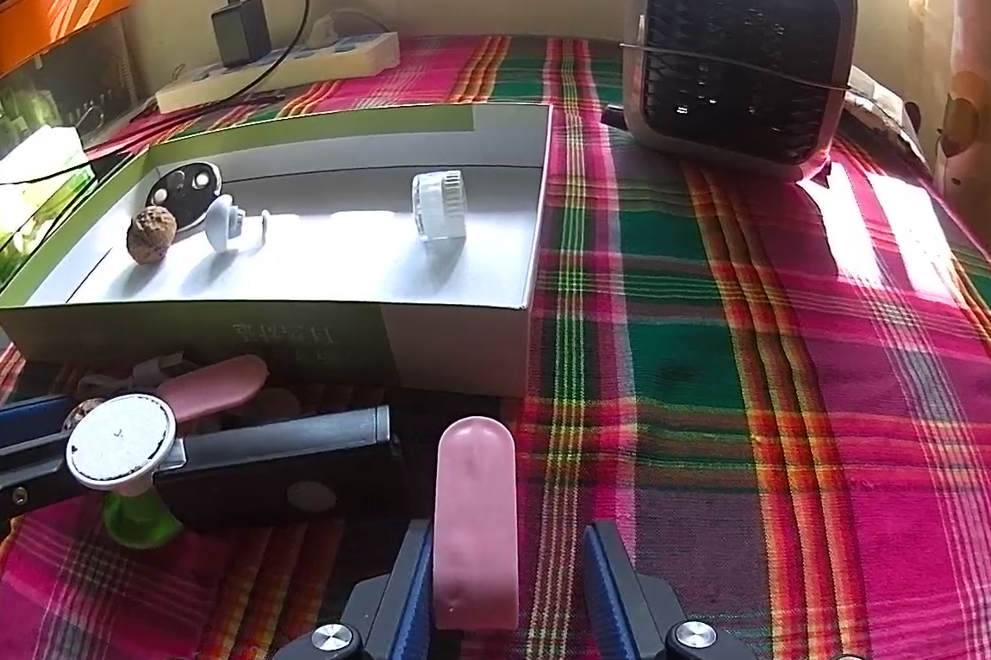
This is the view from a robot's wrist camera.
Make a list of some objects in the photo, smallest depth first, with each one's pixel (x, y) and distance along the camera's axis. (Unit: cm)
pink plastic object: [476, 566]; 10.1 cm
pink plastic object: [227, 385]; 13.4 cm
white round cap: [439, 198]; 18.7 cm
white round cap: [223, 220]; 19.8 cm
white power strip: [350, 58]; 36.5 cm

